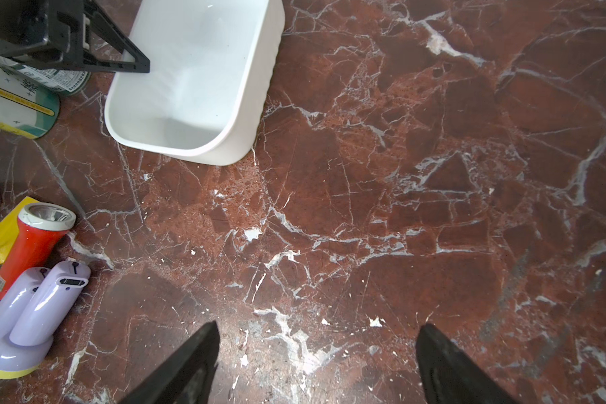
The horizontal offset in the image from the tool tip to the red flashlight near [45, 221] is 13.0 in to the left.
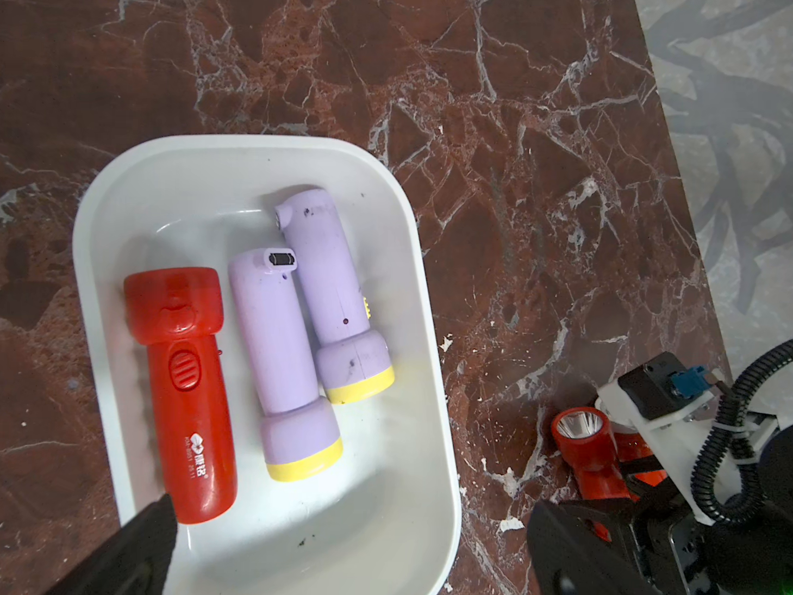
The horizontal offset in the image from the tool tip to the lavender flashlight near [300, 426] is 1.1 in to the left.
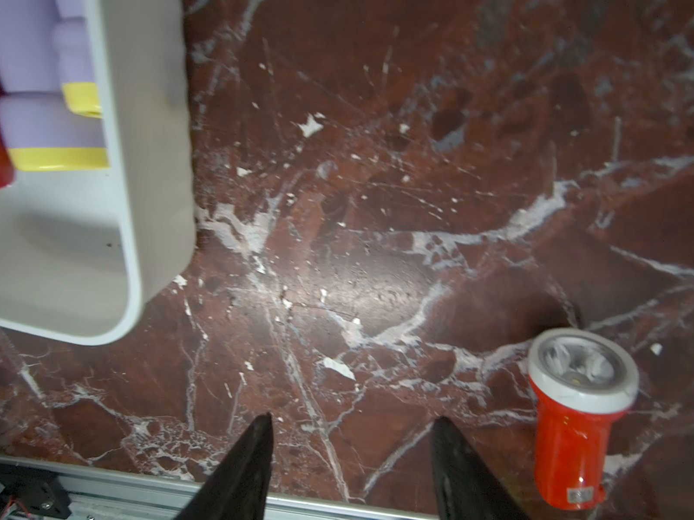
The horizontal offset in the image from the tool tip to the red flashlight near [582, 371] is 5.0 in to the right.
